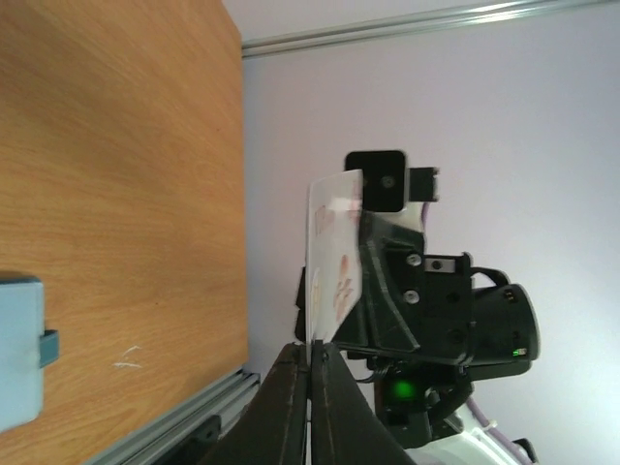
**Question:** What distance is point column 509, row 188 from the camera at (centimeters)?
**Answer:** approximately 72.6 cm

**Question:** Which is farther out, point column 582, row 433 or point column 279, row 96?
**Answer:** point column 279, row 96

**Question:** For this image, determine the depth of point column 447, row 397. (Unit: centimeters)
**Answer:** approximately 30.1 cm

